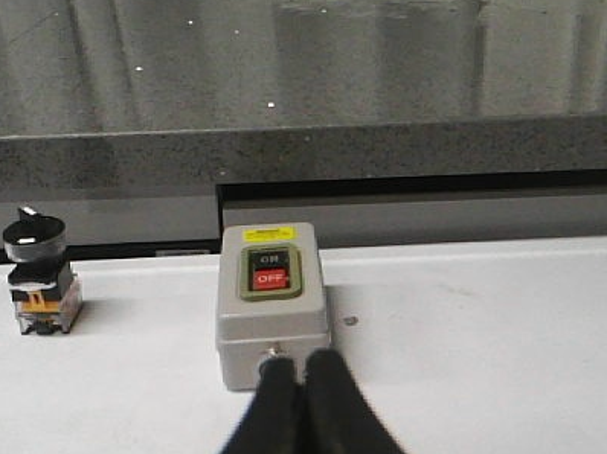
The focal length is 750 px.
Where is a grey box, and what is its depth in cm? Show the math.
Position in the image: (269, 320)
Endpoints: (216, 310), (327, 299)
Apparent span = √((327 - 216)² + (310 - 299)²) = 112 px
Physical span ≈ 5.7 cm
Distance = focal length × physical span / apparent span = 750 × 5.7 / 112 = 38.2 cm
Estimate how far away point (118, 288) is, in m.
0.498
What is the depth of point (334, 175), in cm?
50.3
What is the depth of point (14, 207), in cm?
51.9
